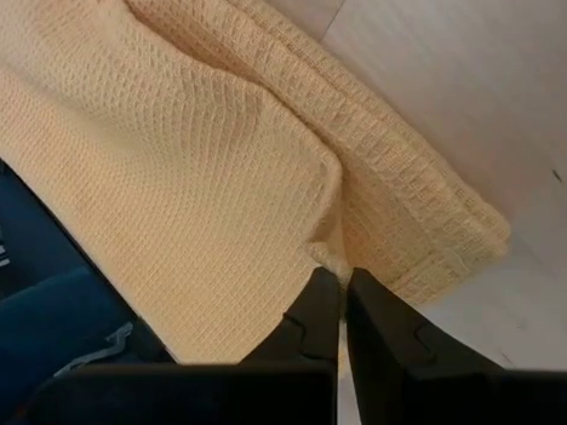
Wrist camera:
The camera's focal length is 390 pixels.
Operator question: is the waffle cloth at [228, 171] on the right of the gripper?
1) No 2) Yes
1)
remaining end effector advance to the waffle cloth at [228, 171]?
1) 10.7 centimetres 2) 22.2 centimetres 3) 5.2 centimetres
3)
